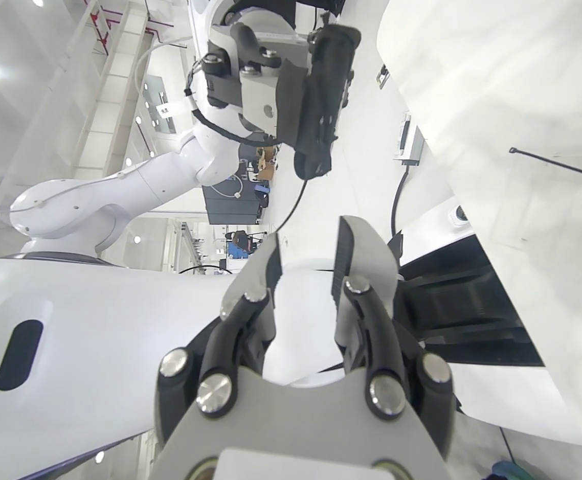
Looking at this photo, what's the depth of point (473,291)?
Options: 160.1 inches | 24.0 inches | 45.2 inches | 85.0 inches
24.0 inches

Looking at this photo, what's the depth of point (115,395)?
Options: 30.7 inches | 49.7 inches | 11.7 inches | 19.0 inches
11.7 inches

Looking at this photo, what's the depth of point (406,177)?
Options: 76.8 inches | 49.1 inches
49.1 inches

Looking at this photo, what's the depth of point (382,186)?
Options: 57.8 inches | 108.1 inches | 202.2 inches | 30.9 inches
57.8 inches

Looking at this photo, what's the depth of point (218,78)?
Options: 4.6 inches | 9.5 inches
4.6 inches

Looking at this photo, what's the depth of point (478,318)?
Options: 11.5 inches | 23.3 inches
23.3 inches

